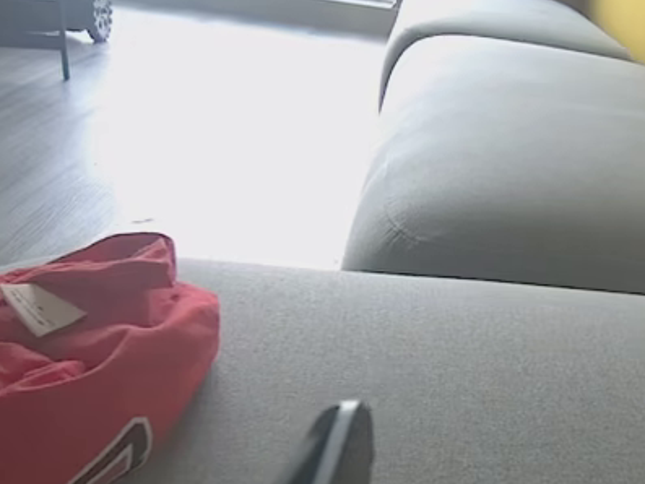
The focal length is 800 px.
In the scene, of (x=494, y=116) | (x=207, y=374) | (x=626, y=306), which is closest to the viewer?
(x=207, y=374)

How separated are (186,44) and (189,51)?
0.096 m

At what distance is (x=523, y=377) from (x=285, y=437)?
0.390ft

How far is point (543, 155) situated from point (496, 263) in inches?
8.13

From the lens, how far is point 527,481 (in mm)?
305

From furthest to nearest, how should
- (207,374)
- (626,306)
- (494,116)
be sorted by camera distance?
(494,116) → (626,306) → (207,374)

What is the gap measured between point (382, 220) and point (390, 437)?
15.63 inches

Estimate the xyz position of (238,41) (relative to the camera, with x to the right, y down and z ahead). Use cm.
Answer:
(-26.9, -67.2, 287.2)

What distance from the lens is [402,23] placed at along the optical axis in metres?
1.783

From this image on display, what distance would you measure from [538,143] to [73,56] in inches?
76.77

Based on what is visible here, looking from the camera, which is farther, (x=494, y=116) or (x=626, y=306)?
(x=494, y=116)

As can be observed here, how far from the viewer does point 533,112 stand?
3.259 feet

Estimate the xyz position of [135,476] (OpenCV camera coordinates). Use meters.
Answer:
(-0.069, 0.088, 0.317)

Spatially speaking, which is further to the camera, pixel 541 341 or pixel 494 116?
pixel 494 116

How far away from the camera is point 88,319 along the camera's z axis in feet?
1.199

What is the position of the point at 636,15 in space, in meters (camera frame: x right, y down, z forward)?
(0.718, -0.535, 1.780)

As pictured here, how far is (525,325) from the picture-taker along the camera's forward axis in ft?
1.396

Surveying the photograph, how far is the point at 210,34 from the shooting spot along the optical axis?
293.4 cm

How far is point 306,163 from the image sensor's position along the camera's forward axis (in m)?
1.810

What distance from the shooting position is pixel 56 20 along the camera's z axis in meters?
2.571

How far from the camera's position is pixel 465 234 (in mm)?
681

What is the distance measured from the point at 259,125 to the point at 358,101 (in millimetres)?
387
